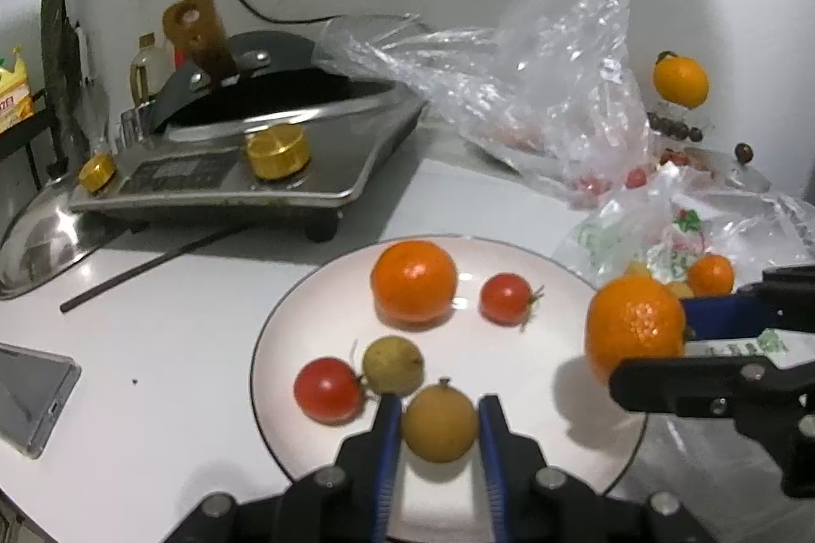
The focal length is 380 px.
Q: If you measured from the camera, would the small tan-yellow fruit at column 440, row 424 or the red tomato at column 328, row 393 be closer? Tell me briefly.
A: Closer: the small tan-yellow fruit
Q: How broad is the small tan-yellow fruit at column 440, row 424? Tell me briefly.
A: Around 24 millimetres, I'd say.
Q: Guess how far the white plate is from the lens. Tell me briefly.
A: 170 millimetres from the camera.
